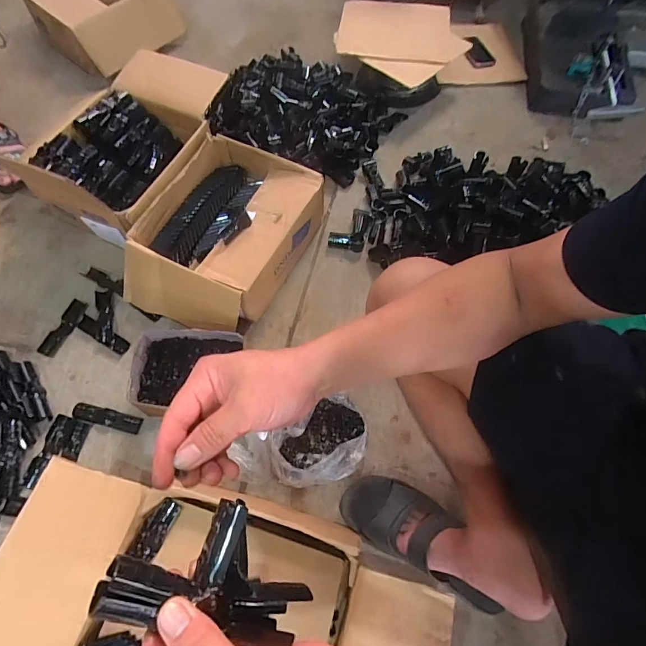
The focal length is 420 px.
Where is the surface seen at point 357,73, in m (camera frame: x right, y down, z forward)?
(0.091, -0.652, 1.072)

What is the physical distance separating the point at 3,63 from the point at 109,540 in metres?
1.352

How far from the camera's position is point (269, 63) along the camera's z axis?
1.108 m

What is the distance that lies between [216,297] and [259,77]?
2.224ft

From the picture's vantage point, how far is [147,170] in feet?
3.224

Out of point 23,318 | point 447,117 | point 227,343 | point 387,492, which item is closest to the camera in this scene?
point 387,492

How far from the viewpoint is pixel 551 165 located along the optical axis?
3.375 feet

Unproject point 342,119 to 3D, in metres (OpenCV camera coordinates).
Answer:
(0.050, -0.503, 1.016)

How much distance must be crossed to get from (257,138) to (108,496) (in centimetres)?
80.3

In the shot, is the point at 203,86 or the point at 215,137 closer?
the point at 215,137

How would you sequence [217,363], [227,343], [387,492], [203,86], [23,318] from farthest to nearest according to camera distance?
[203,86] → [23,318] → [227,343] → [387,492] → [217,363]

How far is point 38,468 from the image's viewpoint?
0.735 meters

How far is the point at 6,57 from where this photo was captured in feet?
3.806

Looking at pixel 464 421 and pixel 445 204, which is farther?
pixel 445 204

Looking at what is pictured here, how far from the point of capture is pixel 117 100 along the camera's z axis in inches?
37.83

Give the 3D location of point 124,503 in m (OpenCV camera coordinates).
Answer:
(-0.278, 0.252, 0.587)

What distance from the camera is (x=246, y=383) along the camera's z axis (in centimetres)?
31.2

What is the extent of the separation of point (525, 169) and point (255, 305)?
27.97 inches

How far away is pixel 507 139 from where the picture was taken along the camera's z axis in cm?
111.1

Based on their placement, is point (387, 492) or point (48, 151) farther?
point (48, 151)

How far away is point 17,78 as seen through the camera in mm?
1206

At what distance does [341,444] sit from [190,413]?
1.485ft

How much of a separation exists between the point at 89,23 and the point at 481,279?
62.34 inches
